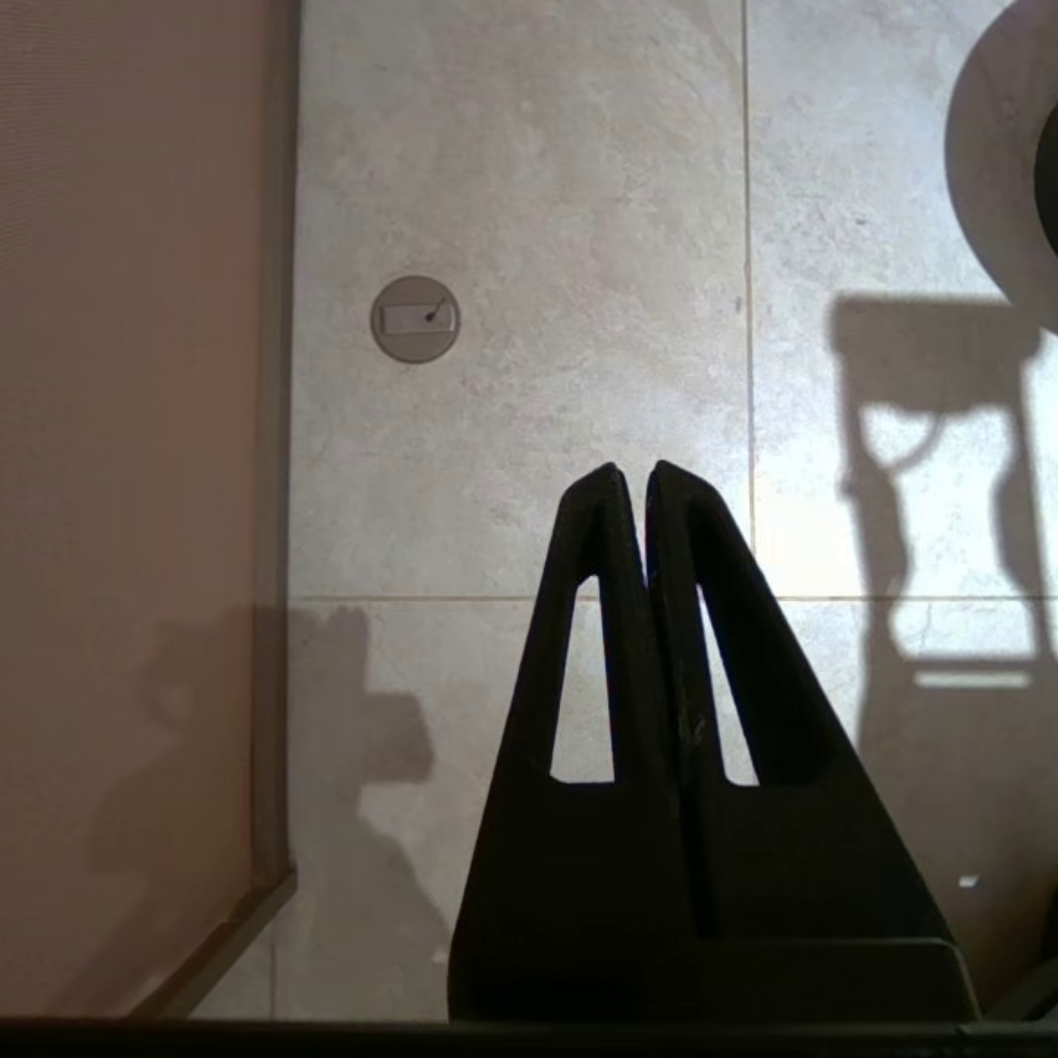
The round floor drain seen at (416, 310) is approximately 58 mm in width.
